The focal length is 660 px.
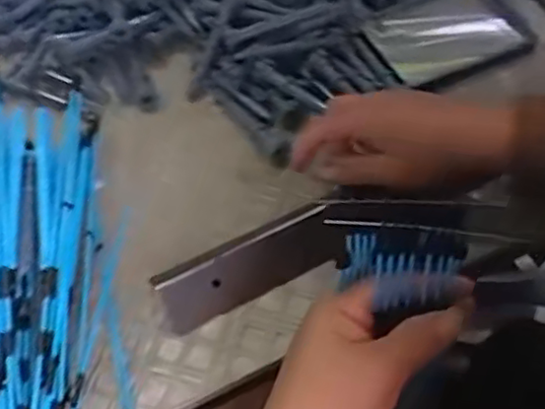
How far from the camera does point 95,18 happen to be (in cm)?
59.5

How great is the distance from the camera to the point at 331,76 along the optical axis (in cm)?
53.1

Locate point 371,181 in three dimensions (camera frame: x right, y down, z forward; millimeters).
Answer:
(66, -15, 441)

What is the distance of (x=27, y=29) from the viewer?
2.004 feet

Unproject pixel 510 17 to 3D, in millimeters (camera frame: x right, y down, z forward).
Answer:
(208, -164, 577)

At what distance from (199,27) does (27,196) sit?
0.723 ft

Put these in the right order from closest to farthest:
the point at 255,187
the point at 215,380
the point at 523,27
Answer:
the point at 215,380
the point at 255,187
the point at 523,27

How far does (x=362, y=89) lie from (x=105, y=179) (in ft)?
0.70

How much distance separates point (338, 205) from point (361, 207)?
0.01m

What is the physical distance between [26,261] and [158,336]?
97mm

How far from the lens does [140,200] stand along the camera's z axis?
50.1cm

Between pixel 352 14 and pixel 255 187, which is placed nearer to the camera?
pixel 255 187

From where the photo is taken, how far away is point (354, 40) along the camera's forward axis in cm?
56.2

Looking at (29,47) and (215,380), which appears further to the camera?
(29,47)

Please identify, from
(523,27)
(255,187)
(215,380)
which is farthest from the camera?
(523,27)

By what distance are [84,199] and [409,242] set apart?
9.14 inches

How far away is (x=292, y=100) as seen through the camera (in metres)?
0.52

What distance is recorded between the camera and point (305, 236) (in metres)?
0.45

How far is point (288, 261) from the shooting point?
45.0cm

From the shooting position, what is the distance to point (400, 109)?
0.42m

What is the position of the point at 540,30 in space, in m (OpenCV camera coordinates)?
(0.226, -0.147, 0.557)

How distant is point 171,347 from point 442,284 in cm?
18.1

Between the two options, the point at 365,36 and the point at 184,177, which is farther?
the point at 365,36
